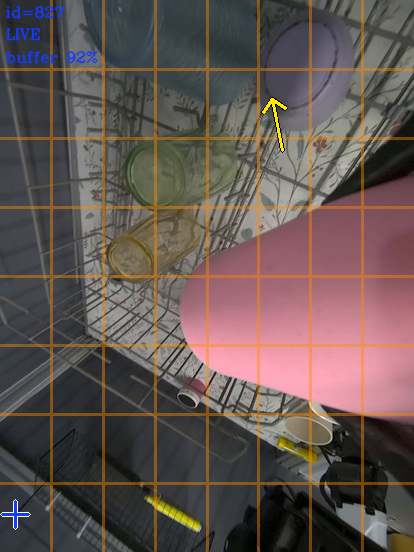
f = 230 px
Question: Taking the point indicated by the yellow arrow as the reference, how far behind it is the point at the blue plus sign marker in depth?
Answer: That's about 252 millimeters.

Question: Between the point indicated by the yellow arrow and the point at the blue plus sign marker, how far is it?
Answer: Roughly 846 millimeters in a straight line.

